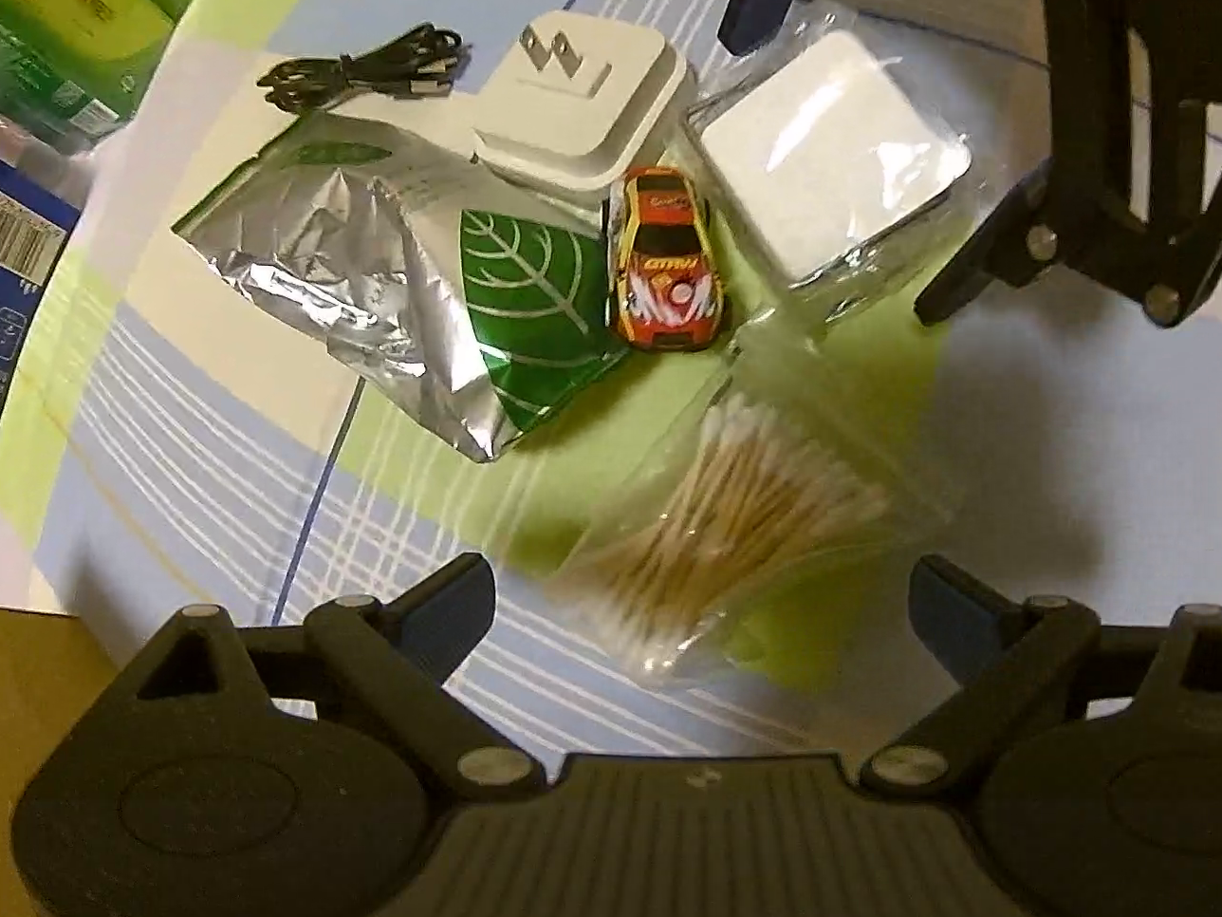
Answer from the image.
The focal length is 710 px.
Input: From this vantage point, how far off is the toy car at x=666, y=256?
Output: ~18.1 cm
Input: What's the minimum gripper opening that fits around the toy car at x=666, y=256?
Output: ~2.7 cm
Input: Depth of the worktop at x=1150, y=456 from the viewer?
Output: ~17.6 cm
